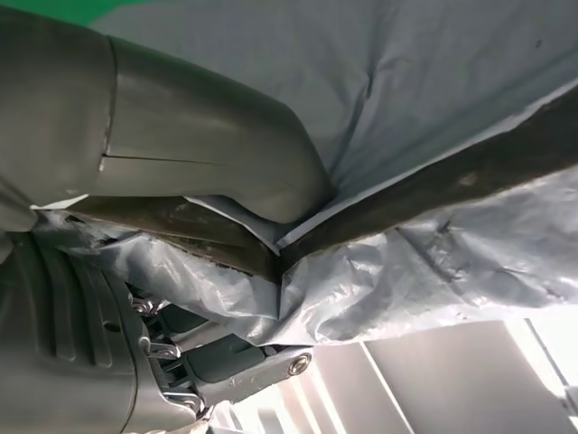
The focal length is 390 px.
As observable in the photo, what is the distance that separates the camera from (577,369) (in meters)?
1.76

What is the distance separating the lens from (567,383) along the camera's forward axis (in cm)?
178.9

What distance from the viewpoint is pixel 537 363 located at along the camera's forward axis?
1846 mm

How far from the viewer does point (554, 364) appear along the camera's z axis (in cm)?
181.1
